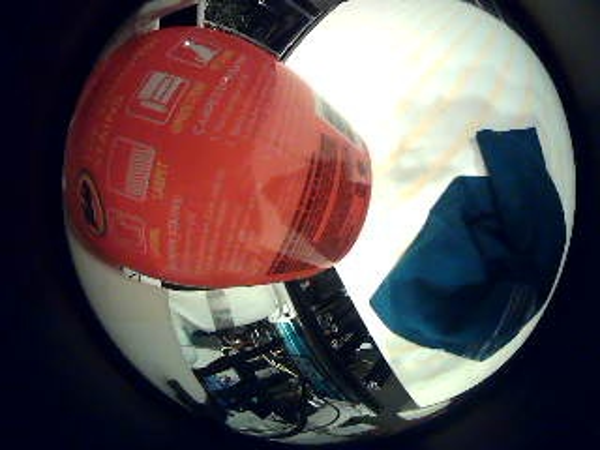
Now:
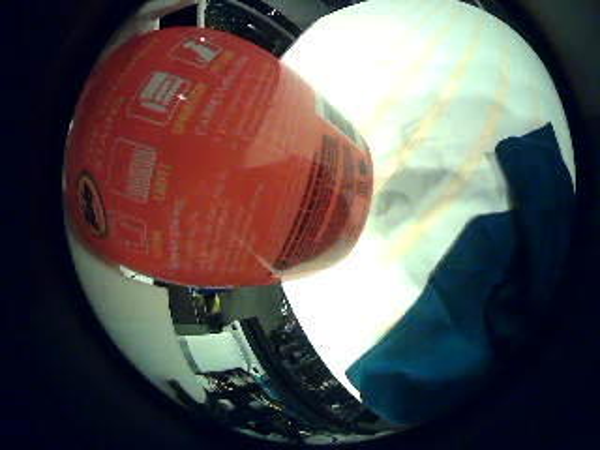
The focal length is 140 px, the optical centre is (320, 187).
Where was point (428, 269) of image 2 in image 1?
[429, 207]
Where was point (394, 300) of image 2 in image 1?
[407, 230]
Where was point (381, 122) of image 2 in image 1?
[402, 112]
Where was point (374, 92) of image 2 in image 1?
[398, 88]
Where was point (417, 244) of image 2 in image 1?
[422, 191]
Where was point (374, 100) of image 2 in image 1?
[398, 94]
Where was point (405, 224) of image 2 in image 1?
[415, 178]
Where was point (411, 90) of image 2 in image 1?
[425, 91]
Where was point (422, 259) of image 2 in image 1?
[425, 201]
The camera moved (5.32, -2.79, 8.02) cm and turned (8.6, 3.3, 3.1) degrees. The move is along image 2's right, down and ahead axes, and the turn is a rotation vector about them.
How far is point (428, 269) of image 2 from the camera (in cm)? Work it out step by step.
Same point in image 1: (429, 207)
Lens distortion: too large to triangulate
Estimated depth ≈ 9.7 cm
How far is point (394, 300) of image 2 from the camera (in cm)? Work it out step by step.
Same point in image 1: (407, 230)
Lens distortion: too large to triangulate
Estimated depth ≈ 10.6 cm
